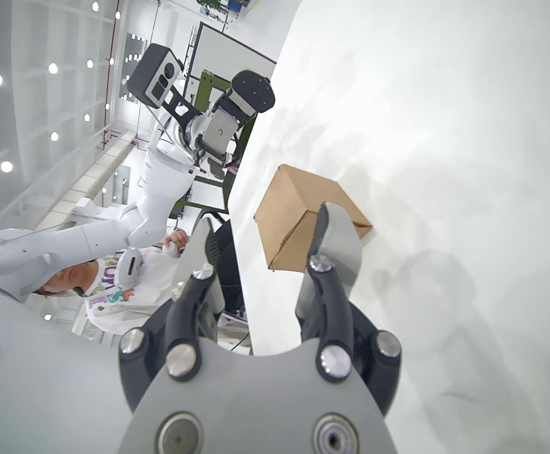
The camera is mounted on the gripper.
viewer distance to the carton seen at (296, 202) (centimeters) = 19
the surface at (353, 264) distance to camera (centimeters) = 9
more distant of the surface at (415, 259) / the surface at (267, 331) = surface at (267, 331)
